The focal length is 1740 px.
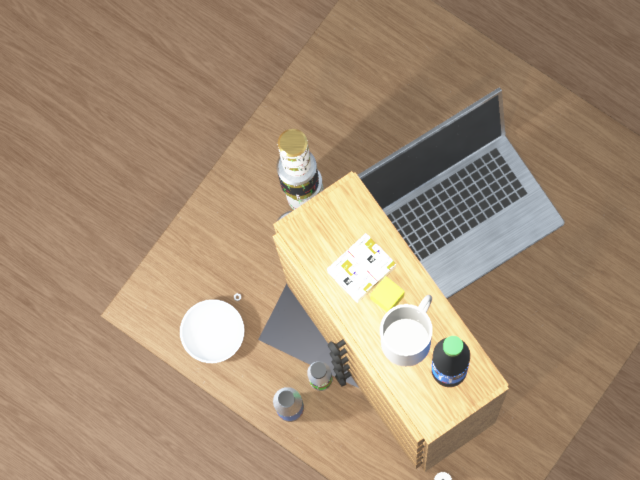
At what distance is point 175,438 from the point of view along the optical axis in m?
4.056

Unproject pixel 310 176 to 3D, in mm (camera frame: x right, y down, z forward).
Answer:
(-18, -117, 3203)

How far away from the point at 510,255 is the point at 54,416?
4.211 ft

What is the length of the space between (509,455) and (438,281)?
359mm

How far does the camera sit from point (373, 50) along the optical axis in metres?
3.487

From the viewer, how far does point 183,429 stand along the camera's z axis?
4.060 meters

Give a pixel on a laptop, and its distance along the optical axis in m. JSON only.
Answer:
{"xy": [463, 196], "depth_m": 3.394}

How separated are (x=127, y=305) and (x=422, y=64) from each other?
757 millimetres

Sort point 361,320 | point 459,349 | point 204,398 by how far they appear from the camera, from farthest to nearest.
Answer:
point 204,398 > point 361,320 > point 459,349

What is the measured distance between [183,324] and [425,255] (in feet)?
1.594

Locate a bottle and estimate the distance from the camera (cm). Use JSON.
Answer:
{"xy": [450, 361], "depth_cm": 272.0}

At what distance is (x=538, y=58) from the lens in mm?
4234

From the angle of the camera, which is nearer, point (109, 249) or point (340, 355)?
point (340, 355)

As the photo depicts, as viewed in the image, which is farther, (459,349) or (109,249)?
(109,249)

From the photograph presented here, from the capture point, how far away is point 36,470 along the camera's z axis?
4053 millimetres

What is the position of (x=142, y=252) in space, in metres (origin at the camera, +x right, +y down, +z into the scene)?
(-0.425, 0.030, 4.165)

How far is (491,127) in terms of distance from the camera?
335.3 centimetres

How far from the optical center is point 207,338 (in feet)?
11.024

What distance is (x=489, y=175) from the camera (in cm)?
340.1
